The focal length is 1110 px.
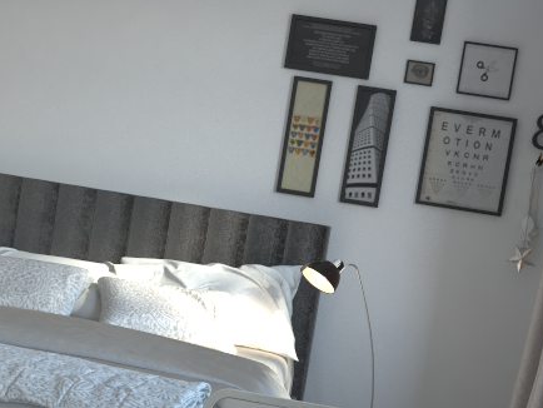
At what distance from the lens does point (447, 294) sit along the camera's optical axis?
4.71 metres

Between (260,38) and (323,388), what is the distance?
1.54 metres

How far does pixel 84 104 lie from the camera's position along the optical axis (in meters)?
4.94

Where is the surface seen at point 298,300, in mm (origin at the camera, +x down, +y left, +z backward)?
(406, -113, -4626)

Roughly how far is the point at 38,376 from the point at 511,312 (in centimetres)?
248

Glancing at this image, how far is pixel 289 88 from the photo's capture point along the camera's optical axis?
4.81m

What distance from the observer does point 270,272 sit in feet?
14.8

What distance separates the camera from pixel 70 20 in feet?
16.2

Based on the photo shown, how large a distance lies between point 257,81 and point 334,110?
1.18 feet

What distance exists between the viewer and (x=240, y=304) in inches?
171

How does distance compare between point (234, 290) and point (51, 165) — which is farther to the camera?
point (51, 165)

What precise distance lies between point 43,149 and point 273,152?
103cm

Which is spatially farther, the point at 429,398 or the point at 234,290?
the point at 429,398

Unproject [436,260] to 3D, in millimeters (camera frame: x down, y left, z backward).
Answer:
(243, -702, -4719)

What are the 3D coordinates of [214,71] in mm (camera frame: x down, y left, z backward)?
(-570, 247, -4858)

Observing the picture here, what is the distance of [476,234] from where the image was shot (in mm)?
4696

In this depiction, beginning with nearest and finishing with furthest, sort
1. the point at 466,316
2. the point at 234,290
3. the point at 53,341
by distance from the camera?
the point at 53,341 < the point at 234,290 < the point at 466,316

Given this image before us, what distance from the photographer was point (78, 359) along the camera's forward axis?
9.87 feet

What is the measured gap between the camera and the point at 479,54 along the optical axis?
470 centimetres

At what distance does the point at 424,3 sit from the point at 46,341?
2257mm

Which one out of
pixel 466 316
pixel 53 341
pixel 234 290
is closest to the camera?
pixel 53 341

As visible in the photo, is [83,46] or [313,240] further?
[83,46]

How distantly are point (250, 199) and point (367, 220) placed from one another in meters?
0.51
